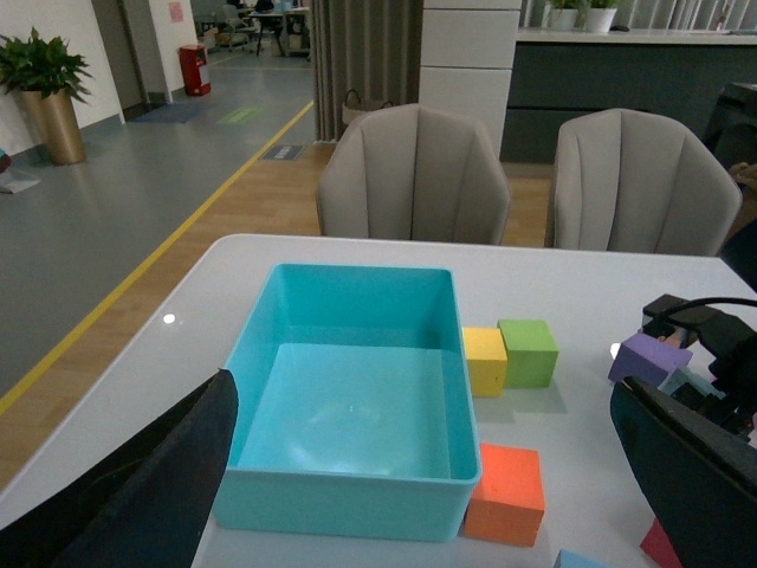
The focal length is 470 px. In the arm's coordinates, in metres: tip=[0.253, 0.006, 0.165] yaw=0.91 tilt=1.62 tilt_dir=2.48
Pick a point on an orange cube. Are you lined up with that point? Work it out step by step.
Orange cube: pixel (505, 509)
Where the gripper would land if lowered vertically: below the image
Gap right in the image ≈ 0.106 m
Gap up in the image ≈ 0.184 m
Image right, in the arm's axes = (cos(yaw), sin(yaw)) = (cos(0.91), sin(0.91)) = (0.614, 0.790)
Image up, in the arm's axes = (-sin(yaw), cos(yaw)) = (-0.790, 0.614)
Move = gap right × image right + gap up × image up = 0.106 × (0.614, 0.790) + 0.184 × (-0.790, 0.614) = (-0.080, 0.197) m
Goal = tip + move = (0.253, 0.006) + (-0.080, 0.197) = (0.173, 0.203) m
Length of the move = √((-0.080)² + 0.197²) = 0.213 m
Lined up (within 0.02 m)? 0.213 ≥ 0.02, so no
